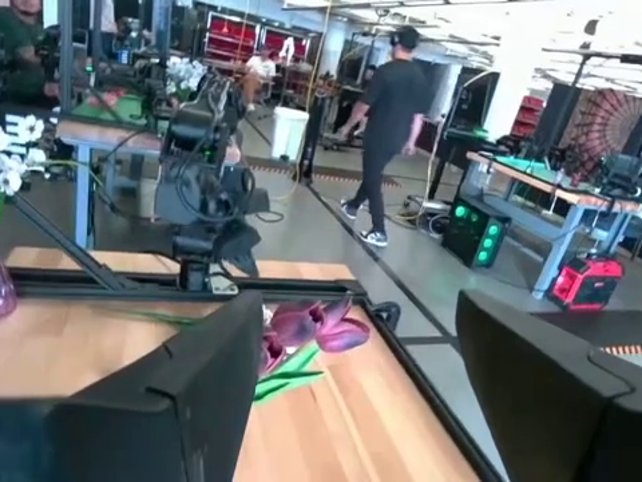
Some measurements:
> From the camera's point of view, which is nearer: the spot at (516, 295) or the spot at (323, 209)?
the spot at (516, 295)
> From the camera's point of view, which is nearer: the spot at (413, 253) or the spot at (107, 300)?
the spot at (107, 300)
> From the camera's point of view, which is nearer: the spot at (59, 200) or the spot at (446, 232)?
the spot at (59, 200)
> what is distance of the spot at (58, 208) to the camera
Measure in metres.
approximately 2.83 meters
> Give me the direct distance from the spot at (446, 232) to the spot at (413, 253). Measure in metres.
approximately 0.53 meters
